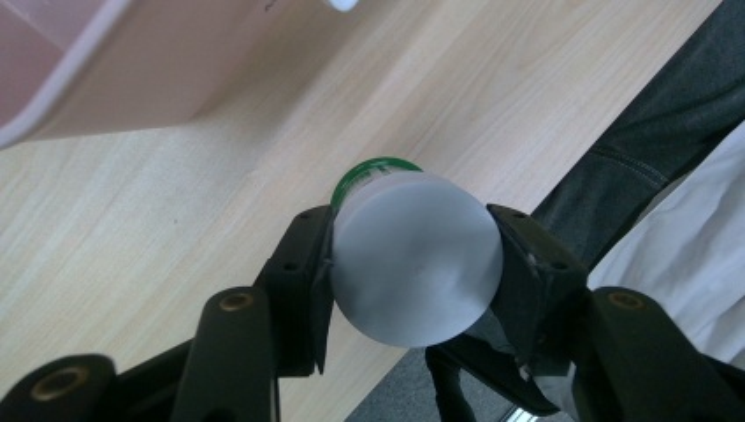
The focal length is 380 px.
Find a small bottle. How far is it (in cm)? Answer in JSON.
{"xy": [417, 241], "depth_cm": 8.8}
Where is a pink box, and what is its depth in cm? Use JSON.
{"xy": [115, 65], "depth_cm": 8.4}
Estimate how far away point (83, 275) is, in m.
0.204
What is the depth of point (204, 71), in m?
0.150
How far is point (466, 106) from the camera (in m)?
0.219
